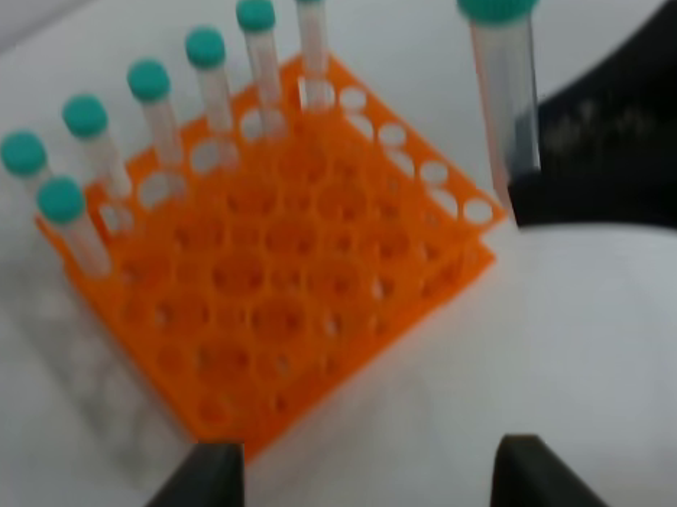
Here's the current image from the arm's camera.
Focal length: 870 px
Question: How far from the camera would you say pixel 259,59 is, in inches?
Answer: 19

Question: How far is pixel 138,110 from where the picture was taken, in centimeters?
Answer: 62

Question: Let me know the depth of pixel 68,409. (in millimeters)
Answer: 498

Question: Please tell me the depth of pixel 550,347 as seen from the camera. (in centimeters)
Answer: 51

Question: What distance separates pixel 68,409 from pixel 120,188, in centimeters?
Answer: 13

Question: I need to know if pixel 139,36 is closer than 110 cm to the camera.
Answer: yep

